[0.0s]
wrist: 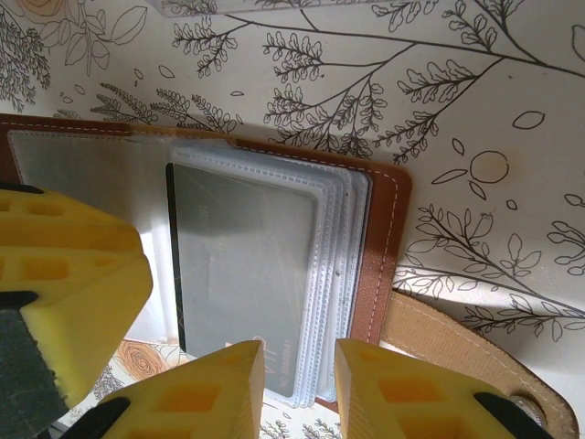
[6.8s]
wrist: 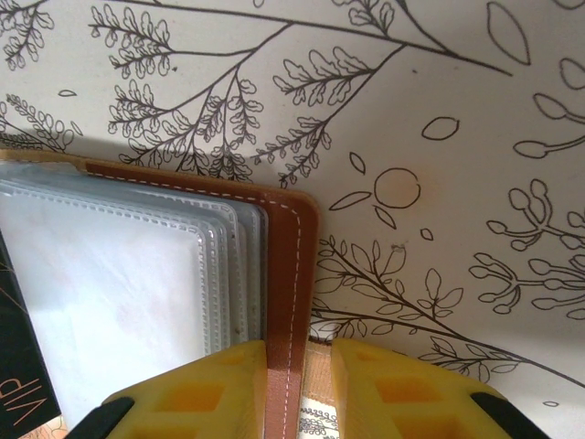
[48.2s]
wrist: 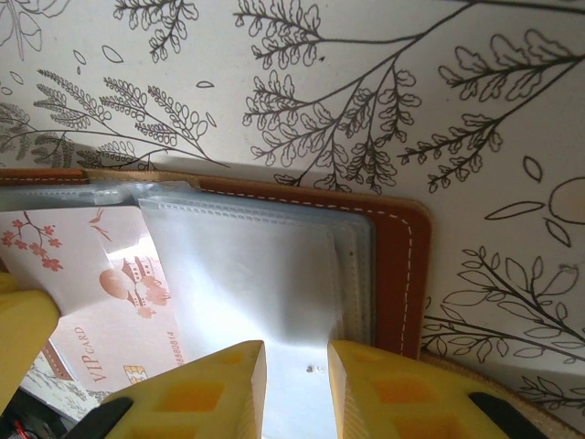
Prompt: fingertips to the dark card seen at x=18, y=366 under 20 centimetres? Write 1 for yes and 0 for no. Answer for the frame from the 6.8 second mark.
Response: 1

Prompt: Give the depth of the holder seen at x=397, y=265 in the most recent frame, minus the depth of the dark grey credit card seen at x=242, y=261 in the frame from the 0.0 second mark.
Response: -5 centimetres

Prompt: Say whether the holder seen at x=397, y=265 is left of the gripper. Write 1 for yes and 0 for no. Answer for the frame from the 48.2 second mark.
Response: 0

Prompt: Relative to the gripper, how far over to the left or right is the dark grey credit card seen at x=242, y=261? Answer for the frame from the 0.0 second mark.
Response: left by 2 centimetres

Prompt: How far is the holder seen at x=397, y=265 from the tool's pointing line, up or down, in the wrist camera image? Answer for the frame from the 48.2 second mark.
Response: up by 3 centimetres

